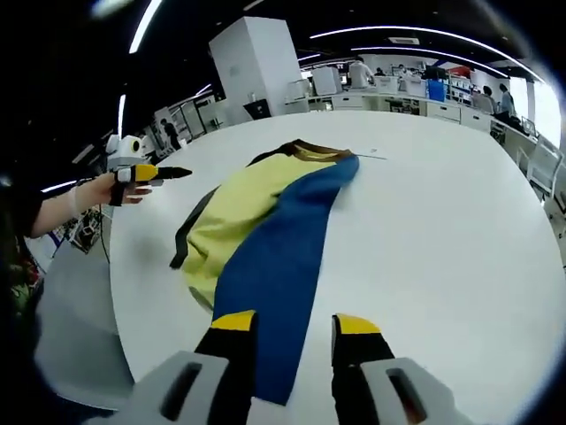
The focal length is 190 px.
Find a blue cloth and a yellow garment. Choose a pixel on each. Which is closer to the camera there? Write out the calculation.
Blue cloth: pixel (270, 276), depth ≈ 17.5 cm
Yellow garment: pixel (240, 204), depth ≈ 26.4 cm
Compare the depths: 17.5 < 26.4
Answer: blue cloth
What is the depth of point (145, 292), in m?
0.209
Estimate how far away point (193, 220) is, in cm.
29.1
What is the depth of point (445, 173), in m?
0.251
